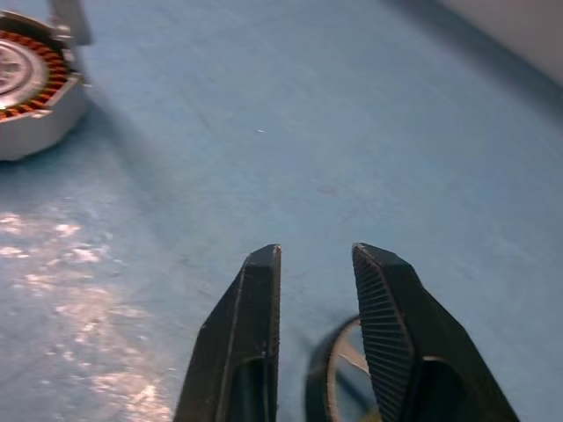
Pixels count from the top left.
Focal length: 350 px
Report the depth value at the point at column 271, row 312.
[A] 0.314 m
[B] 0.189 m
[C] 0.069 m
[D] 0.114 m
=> [C]
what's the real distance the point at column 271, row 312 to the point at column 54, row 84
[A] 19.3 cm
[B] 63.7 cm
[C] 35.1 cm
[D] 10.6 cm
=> [A]
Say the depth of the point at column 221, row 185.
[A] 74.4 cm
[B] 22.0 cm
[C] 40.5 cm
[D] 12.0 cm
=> [B]
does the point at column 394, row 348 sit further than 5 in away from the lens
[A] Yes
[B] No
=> [B]
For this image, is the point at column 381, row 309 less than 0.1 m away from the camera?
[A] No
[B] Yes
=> [B]
